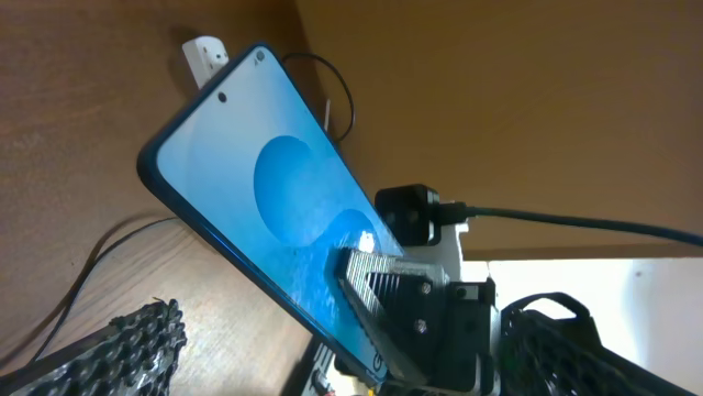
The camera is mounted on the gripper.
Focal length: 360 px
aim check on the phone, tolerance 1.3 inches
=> No
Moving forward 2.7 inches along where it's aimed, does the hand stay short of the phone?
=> No
